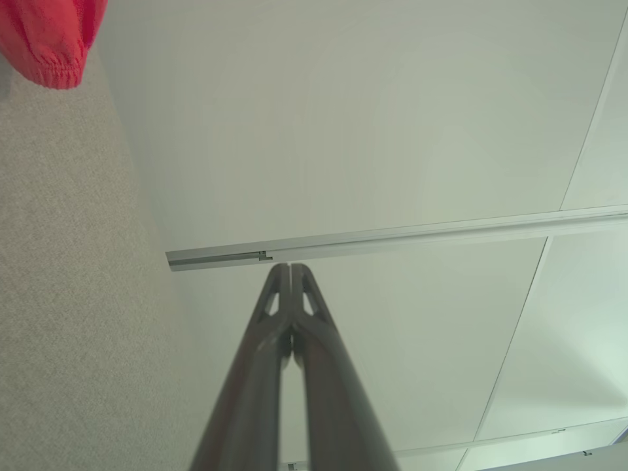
Q1. depth check: the surface at (627, 248) beyond the surface at (151, 333)?
A1. Yep

Q2. The surface at (498, 341) or the surface at (464, 161): which one is farther away from the camera?
A2. That's the surface at (498, 341).

Q3. Calculate the distance from the surface at (330, 209) to the surface at (498, 341).
A3. I get 0.761 m.

Q4. Checking: how far is the surface at (627, 248) from the surface at (464, 161)?
A4. I get 0.630 m.

Q5. What's the camera's distance to the surface at (124, 27)?
A5. The depth is 0.537 m.

Q6. Distance from camera to the surface at (330, 209) minus distance to the surface at (70, 239): what is it?
A6. About 0.548 m.

Q7. If you measured straight from the surface at (151, 333) to the surface at (124, 27) with a ruler, what would you get?
A7. approx 0.529 m

